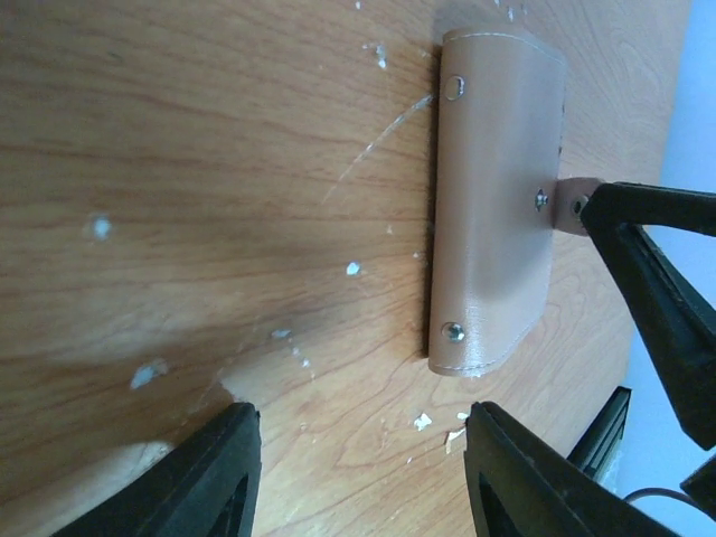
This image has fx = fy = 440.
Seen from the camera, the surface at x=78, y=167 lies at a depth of 6.5 centimetres.
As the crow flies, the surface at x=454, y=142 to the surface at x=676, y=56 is 52.5 centimetres.
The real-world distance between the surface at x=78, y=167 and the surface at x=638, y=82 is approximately 42.4 centimetres.
